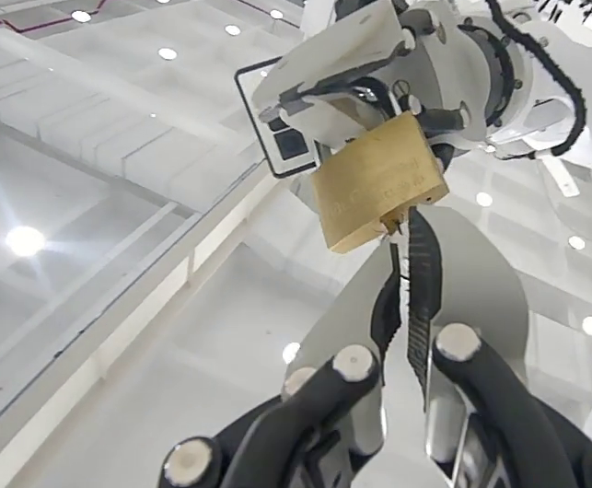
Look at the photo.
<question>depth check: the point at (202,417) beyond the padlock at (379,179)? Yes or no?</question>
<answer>Yes.</answer>
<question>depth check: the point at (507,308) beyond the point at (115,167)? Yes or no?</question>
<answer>No.</answer>
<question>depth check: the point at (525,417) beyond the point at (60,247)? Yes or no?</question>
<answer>No.</answer>
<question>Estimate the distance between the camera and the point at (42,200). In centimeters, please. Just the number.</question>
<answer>371</answer>
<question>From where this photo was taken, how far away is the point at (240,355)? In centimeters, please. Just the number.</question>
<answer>347</answer>
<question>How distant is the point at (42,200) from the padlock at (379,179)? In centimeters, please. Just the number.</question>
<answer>408</answer>
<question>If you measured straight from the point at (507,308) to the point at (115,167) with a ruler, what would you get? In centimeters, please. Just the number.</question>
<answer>420</answer>
